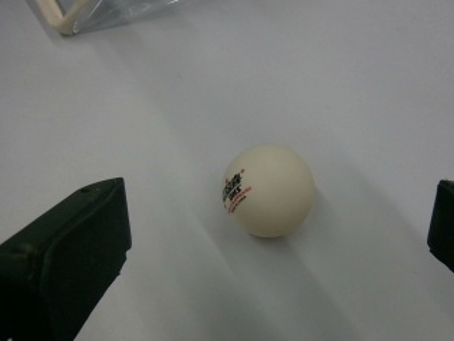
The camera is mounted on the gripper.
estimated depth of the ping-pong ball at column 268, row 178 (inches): 5
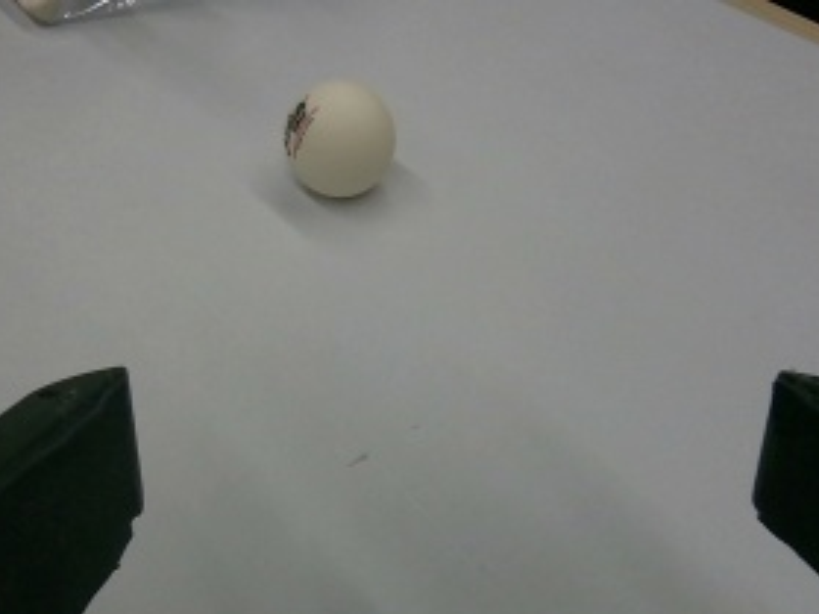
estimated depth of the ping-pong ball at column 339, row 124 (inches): 8
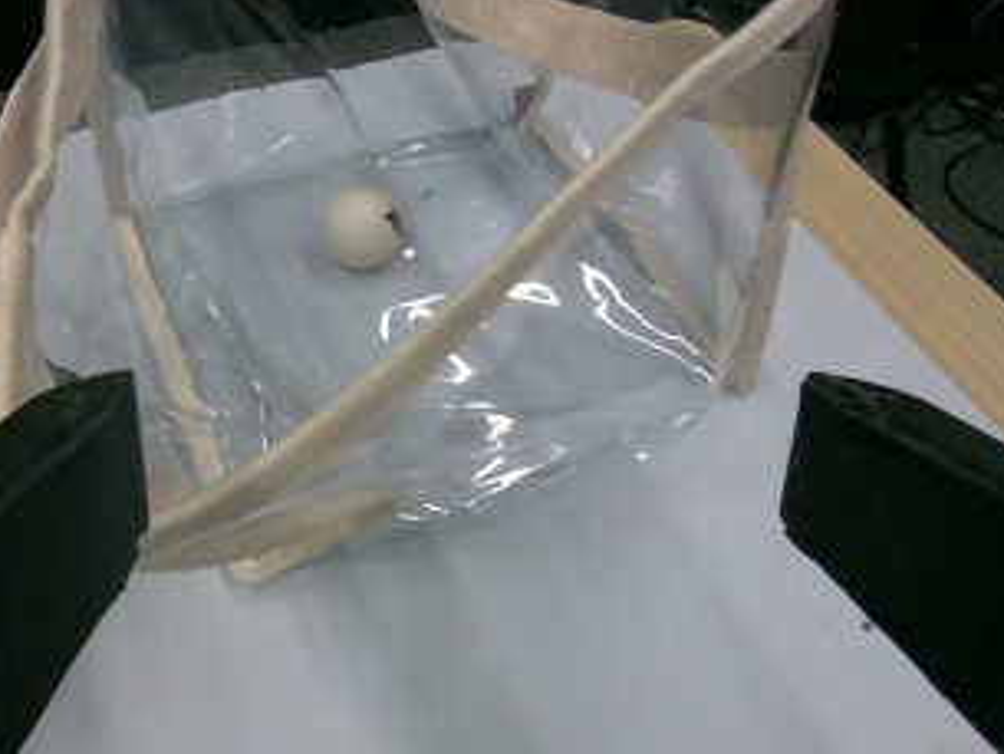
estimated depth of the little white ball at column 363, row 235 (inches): 14
